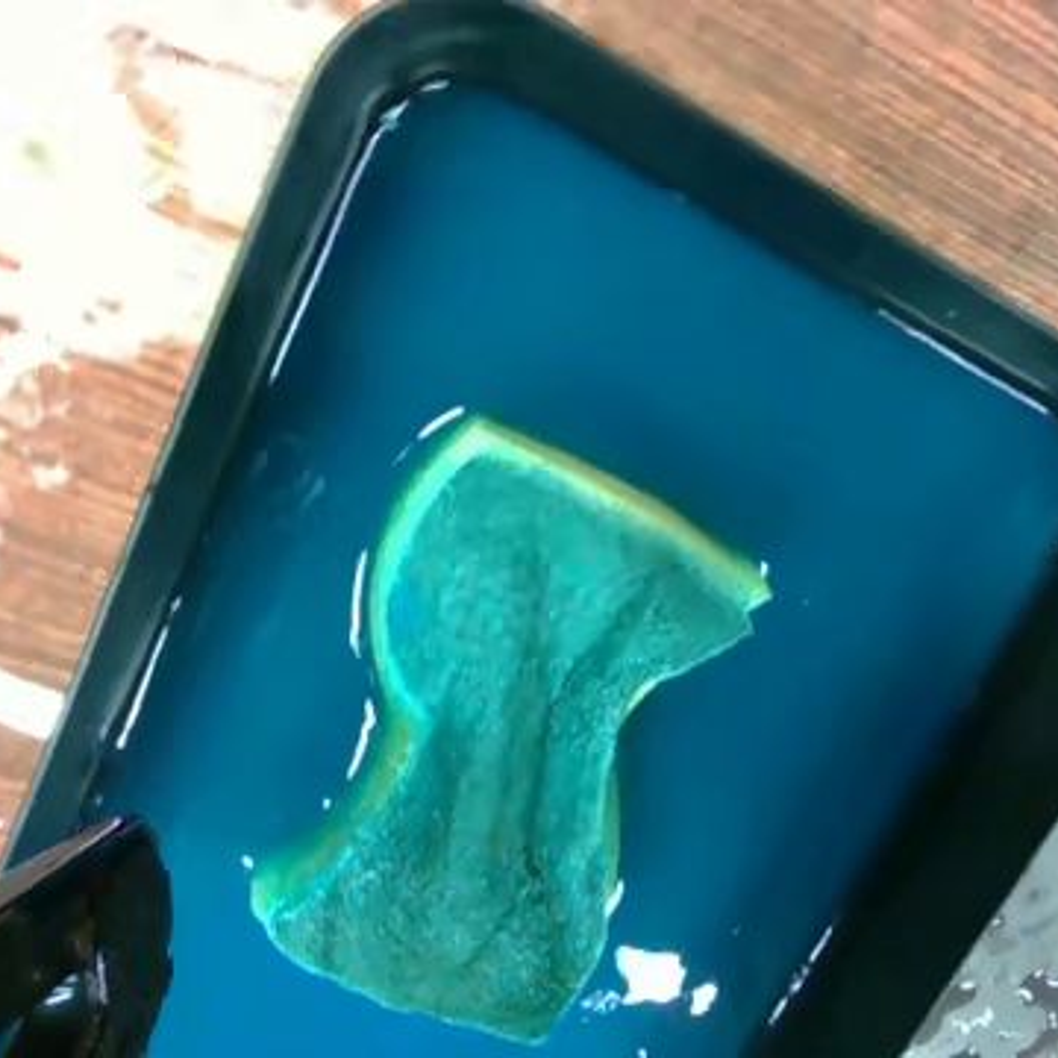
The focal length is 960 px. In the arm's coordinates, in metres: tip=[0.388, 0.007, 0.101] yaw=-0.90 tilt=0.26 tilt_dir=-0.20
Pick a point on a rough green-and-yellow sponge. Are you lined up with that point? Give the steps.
Rough green-and-yellow sponge: at (556, 598)
Where the gripper would land: (551, 596)
Gap right in the image ≈ 0.001 m
Gap up in the image ≈ -0.001 m
Image right, in the arm's axes = (cos(yaw), sin(yaw)) = (cos(-0.90), sin(-0.90)) = (0.622, -0.783)
Image up, in the arm's axes = (-sin(yaw), cos(yaw)) = (0.783, 0.622)
Move = gap right × image right + gap up × image up = 0.001 × (0.622, -0.783) + (-0.001) × (0.783, 0.622) = (0.000, -0.001) m
New position = tip + move = (0.388, 0.007) + (0.000, -0.001) = (0.388, 0.006) m
Distance to move = √(0.000² + (-0.001)²) = 0.001 m
Lined up (within 0.02 m)? 0.001 < 0.02, so yes
